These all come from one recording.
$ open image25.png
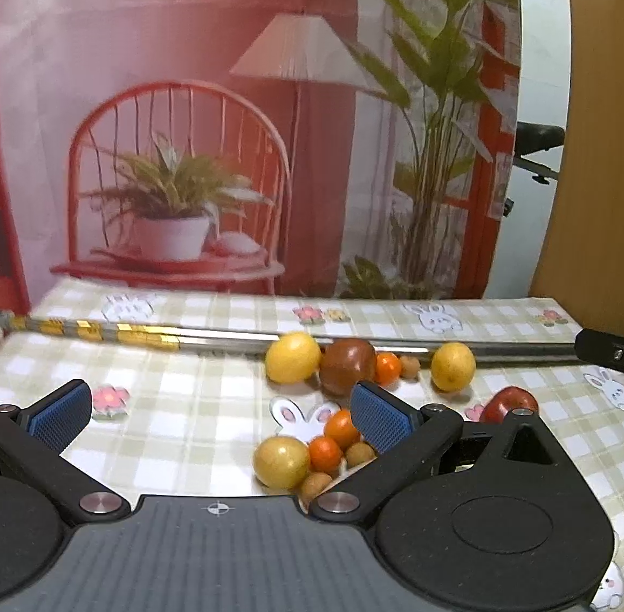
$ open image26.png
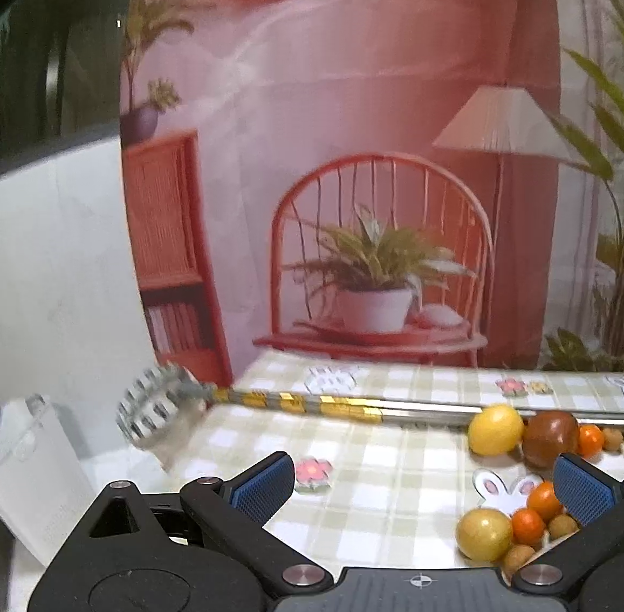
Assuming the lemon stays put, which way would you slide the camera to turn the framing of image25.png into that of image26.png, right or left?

Left.

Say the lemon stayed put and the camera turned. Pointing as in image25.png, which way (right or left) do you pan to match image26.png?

Left.

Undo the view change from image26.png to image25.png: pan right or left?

Left.

